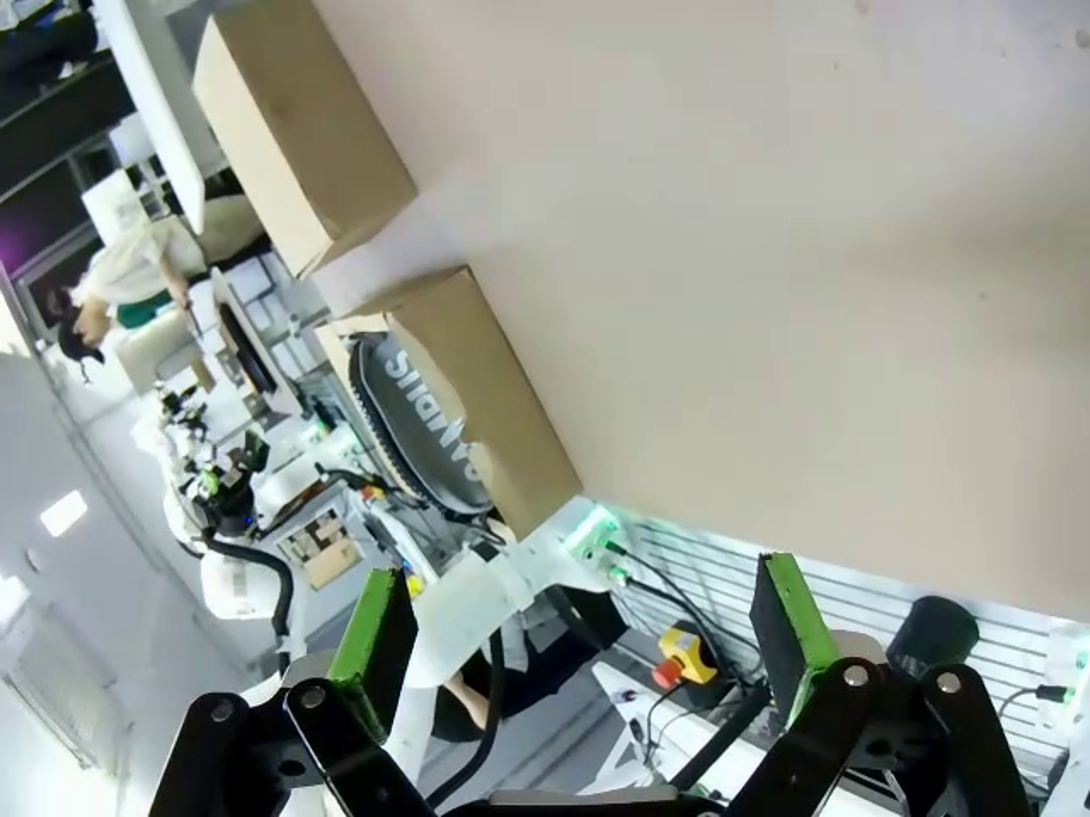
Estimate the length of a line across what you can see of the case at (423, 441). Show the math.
Physical size ≈ 21.4 cm
Edges: (360, 333), (471, 522)
Size in the image = √((471 - 360)² + (522 - 333)²) = 219 px
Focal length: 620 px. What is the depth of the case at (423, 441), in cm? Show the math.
Depth = focal length · physical size / size in the image = 620 · 21.4 / 219 = 60.6 cm
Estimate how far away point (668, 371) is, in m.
0.384
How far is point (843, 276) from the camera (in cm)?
24.4
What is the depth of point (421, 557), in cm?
244.9
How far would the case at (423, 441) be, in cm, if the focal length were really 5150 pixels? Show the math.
Depth = focal length · physical size / size in the image = 5150 · 21.4 / 219 = 503.2 cm
